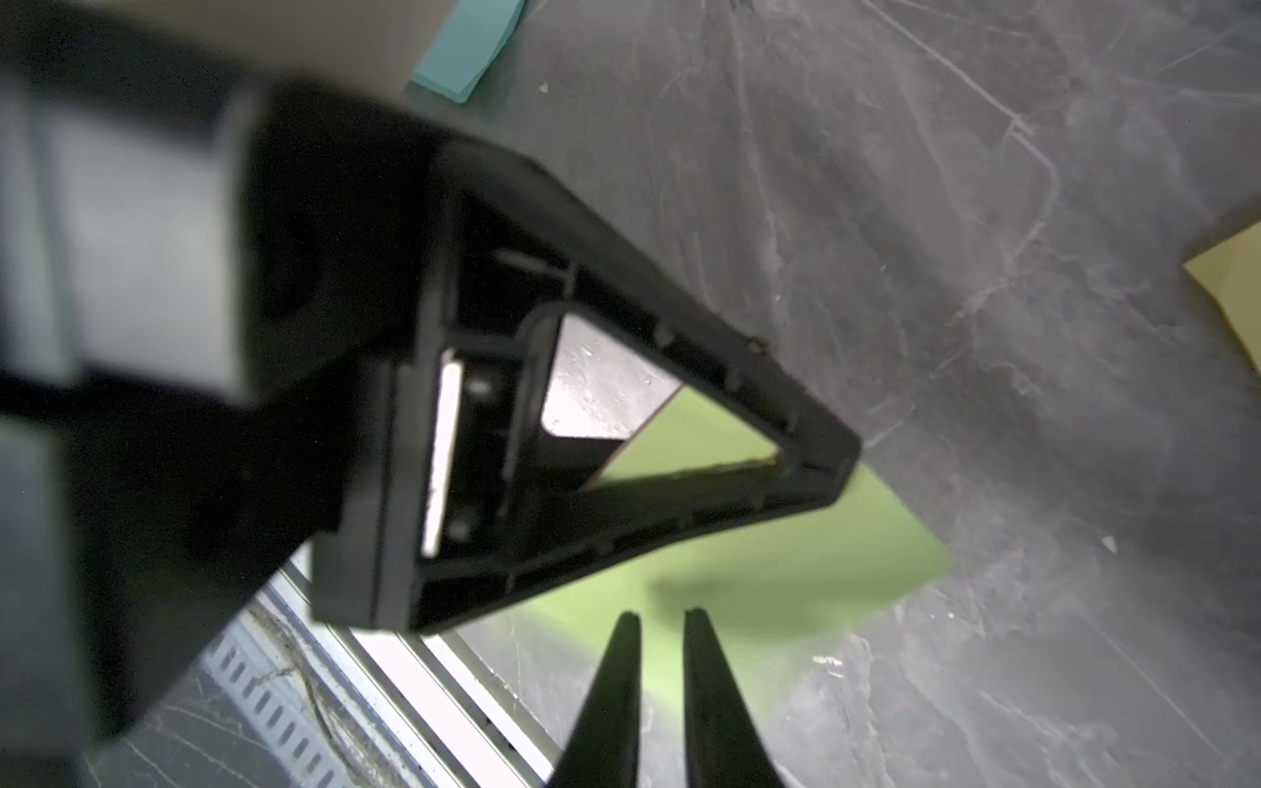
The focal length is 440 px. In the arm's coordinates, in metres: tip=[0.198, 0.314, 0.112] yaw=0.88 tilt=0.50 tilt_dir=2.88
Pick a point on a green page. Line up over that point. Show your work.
Green page: at (790, 578)
Where the gripper would land: (650, 635)
Error right in the image ≈ 0.030 m
Error up in the image ≈ 0.013 m
Image right, in the arm's axes = (cos(yaw), sin(yaw)) = (cos(0.88), sin(0.88)) = (0.637, 0.771)
Image up, in the arm's axes = (-sin(yaw), cos(yaw)) = (-0.771, 0.637)
Move = error right × image right + error up × image up = 0.030 × (0.637, 0.771) + 0.013 × (-0.771, 0.637) = (0.009, 0.031) m
Target = tip + move = (0.198, 0.314) + (0.009, 0.031) = (0.207, 0.345) m
Length of the move = √(0.009² + 0.031²) = 0.032 m
Lined up already (within 0.02 m)? 0.032 ≥ 0.02, so no
